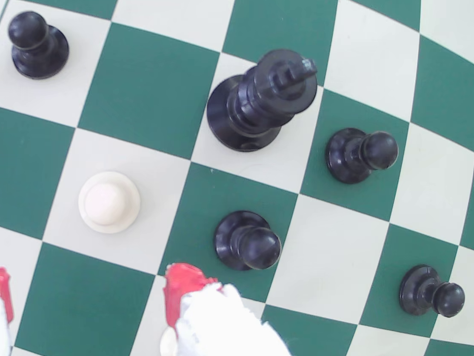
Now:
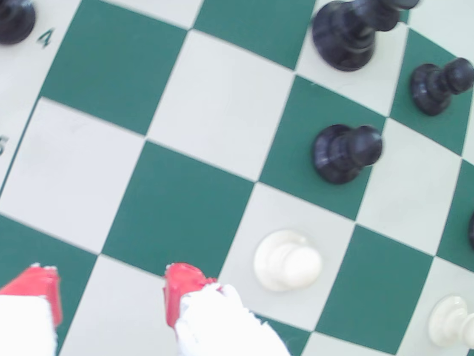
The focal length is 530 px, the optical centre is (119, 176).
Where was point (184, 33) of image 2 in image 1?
[72, 131]
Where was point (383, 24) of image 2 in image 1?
[273, 122]
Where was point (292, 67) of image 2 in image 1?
[187, 155]
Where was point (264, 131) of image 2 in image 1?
[159, 225]
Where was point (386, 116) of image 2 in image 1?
[298, 193]
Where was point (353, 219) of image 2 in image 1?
[263, 301]
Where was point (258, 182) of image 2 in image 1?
[155, 276]
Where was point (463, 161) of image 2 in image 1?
[391, 225]
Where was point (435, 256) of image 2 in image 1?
[358, 324]
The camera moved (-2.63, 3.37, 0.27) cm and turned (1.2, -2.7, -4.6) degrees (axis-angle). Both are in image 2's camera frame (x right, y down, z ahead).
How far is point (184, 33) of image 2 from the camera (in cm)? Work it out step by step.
Match in image 1: (72, 131)
Lens distortion: too large to triangulate
Depth by eye: about 16.1 cm
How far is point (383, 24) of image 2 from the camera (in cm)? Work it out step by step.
Match in image 1: (273, 122)
Lens distortion: too large to triangulate
Depth by eye: about 12.2 cm
